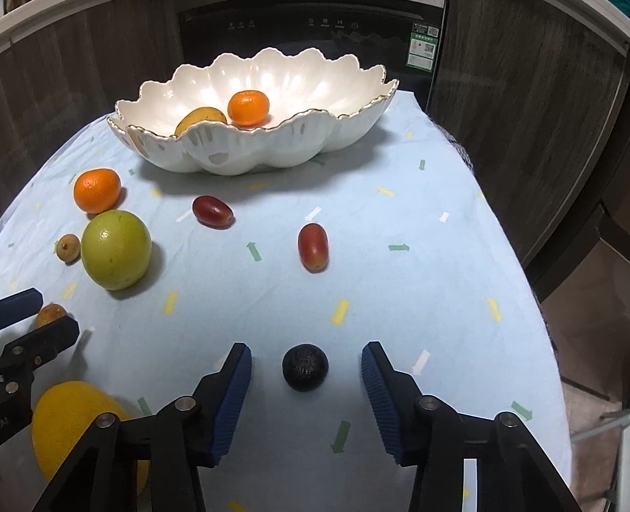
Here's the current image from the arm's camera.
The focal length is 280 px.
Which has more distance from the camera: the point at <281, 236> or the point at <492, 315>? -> point at <281, 236>
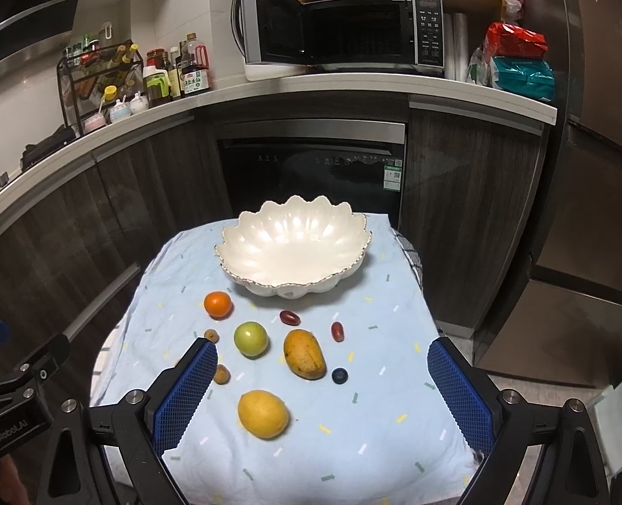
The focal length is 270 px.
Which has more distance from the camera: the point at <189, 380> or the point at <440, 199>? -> point at <440, 199>
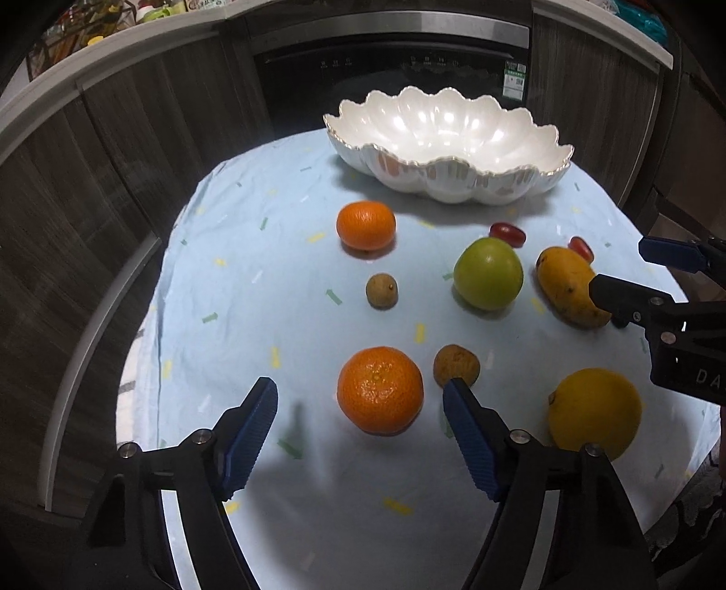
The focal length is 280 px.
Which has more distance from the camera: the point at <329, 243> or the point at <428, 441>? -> point at <329, 243>
